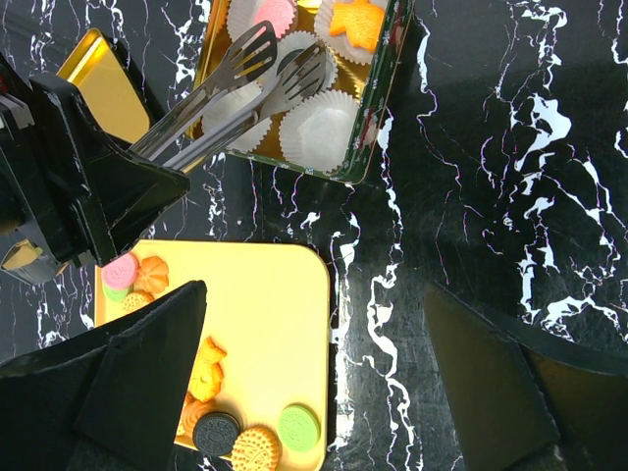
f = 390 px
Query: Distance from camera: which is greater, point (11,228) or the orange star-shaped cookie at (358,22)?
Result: the orange star-shaped cookie at (358,22)
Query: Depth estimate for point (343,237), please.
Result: around 35.2 cm
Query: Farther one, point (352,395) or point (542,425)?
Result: point (352,395)
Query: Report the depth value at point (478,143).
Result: around 30.6 cm
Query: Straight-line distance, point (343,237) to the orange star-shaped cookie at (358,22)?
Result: around 18.4 cm
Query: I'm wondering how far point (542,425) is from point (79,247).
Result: around 21.7 cm
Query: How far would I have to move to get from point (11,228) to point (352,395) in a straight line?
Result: around 28.6 cm
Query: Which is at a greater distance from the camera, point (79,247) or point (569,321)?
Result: point (569,321)
